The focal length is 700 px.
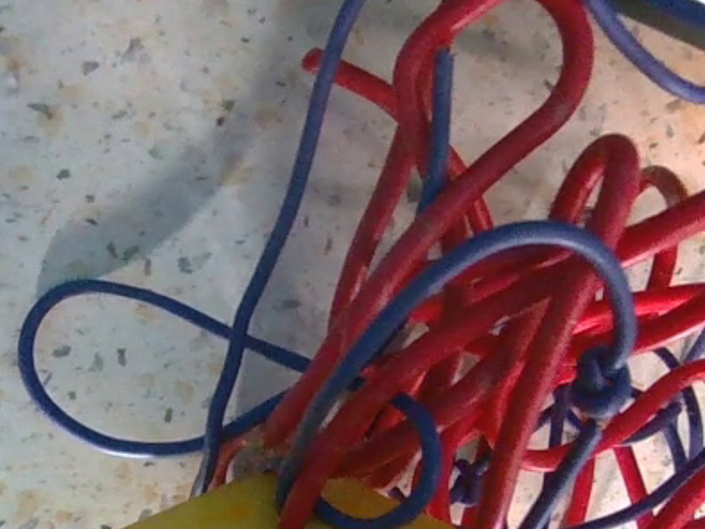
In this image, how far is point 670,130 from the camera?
0.118 m

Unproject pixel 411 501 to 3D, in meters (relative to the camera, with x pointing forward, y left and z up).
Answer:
(0.075, -0.006, -0.025)

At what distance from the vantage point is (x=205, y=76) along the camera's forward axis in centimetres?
8.9

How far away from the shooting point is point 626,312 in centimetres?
7.4

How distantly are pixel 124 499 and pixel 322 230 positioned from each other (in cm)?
4.5

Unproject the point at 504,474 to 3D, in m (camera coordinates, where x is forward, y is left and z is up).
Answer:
(0.077, -0.016, -0.023)

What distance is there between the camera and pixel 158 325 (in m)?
0.090

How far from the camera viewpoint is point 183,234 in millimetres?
90

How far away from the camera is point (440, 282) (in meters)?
0.070

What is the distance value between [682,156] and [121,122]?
0.089m

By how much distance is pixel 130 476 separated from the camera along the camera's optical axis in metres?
0.091

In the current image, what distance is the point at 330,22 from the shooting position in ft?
0.309

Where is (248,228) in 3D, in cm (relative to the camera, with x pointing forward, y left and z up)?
(9.3, 1.4, 0.5)

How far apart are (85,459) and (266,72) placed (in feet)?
0.185

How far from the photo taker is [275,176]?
9.4cm

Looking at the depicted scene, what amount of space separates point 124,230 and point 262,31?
32 millimetres
